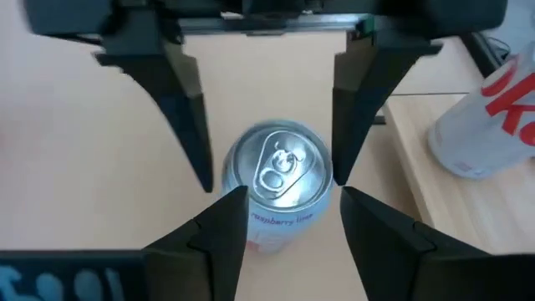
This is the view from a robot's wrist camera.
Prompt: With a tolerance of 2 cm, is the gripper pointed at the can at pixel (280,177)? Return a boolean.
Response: true

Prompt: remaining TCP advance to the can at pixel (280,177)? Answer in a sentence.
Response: The can at pixel (280,177) is 3.2 cm ahead.

